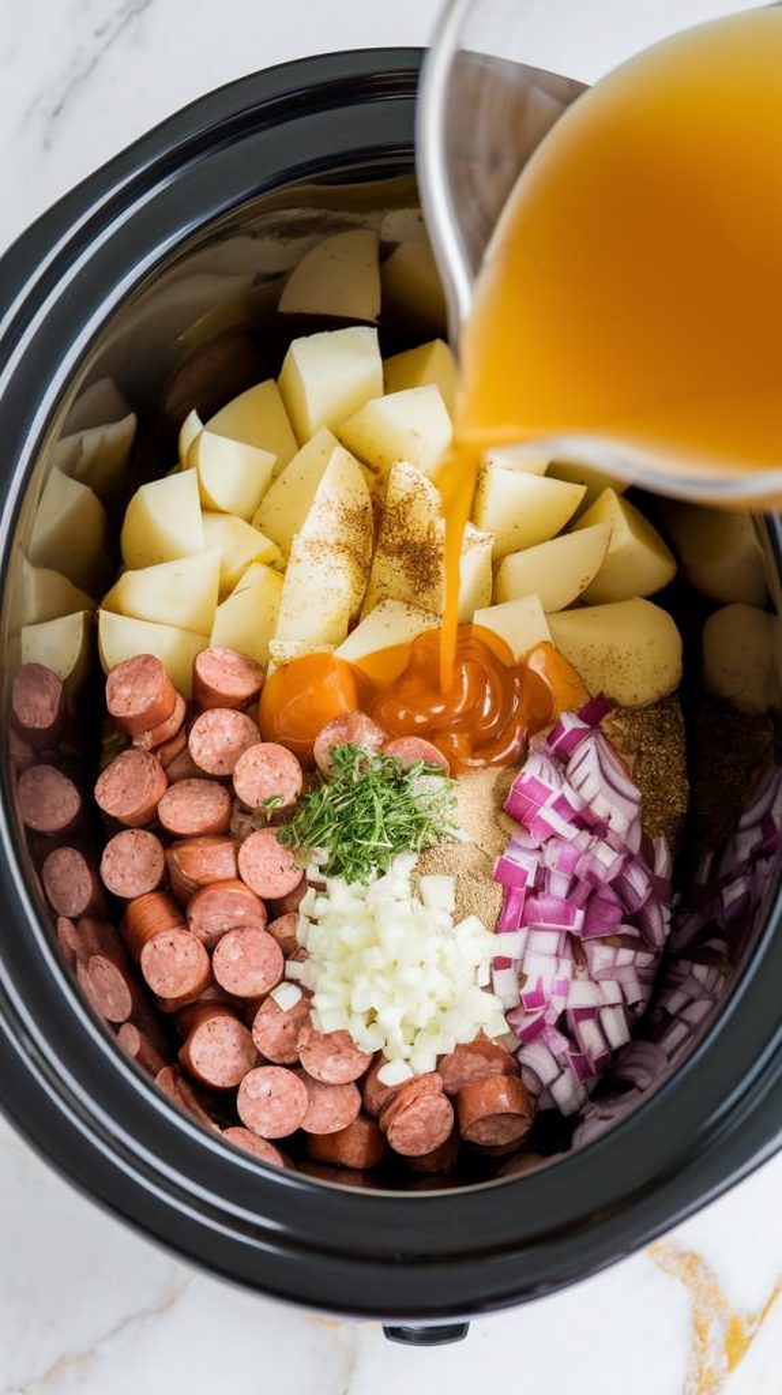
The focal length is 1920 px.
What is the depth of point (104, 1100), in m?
0.55
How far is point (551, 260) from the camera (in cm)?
52.3
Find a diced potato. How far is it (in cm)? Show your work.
Position in the image: (409, 544)
Endpoints: (406, 601), (413, 466)
Apparent size = √((413 − 406)² + (601 − 466)²) = 135 px
Real size ≈ 4.7 cm
Distance from the camera = focal length × real size ÷ apparent size = 1920 × 4.7 ÷ 135 = 66.8 cm
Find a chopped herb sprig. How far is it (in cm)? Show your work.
Position in the image: (372, 812)
Endpoints: (278, 837), (454, 792)
Apparent size = √((454 − 278)² + (837 − 792)²) = 182 px
Real size ≈ 6.0 cm
Distance from the camera = focal length × real size ÷ apparent size = 1920 × 6.0 ÷ 182 = 63.3 cm
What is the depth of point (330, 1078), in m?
0.62
